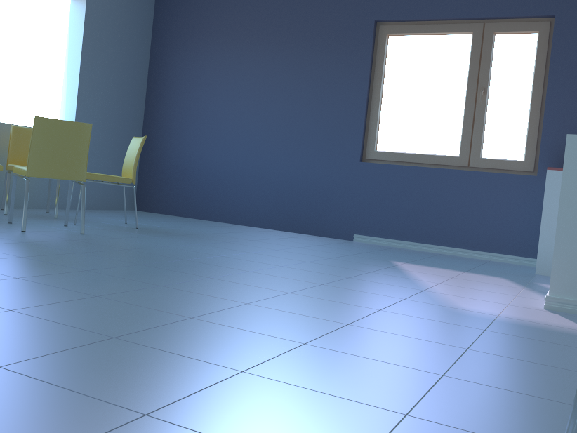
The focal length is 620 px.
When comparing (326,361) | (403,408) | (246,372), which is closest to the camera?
(403,408)

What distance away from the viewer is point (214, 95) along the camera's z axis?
20.5 feet

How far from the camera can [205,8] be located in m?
6.28

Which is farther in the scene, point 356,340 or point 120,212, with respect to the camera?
point 120,212

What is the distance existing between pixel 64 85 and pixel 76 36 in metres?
0.47

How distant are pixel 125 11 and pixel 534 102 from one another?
13.0ft

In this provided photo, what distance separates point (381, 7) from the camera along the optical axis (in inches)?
216

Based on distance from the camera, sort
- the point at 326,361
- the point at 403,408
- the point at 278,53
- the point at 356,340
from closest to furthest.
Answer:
the point at 403,408, the point at 326,361, the point at 356,340, the point at 278,53

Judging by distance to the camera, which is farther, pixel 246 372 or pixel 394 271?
pixel 394 271

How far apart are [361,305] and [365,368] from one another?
875 mm

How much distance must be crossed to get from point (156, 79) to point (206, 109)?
732mm

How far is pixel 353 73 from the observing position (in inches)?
220

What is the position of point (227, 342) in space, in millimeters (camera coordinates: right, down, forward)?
(-166, 342, 1703)

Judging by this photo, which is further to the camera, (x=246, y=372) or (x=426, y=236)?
(x=426, y=236)

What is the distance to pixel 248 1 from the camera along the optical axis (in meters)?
6.07

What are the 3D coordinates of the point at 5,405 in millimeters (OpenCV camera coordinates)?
(-505, 337, 1111)

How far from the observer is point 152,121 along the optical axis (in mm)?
6571

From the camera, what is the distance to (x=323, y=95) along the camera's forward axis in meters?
5.72

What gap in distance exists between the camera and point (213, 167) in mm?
6240

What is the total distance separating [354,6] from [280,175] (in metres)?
1.68

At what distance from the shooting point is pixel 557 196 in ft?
14.2

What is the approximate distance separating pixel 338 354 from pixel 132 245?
219cm

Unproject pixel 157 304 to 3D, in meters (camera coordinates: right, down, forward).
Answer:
(-0.44, 0.29, 2.09)
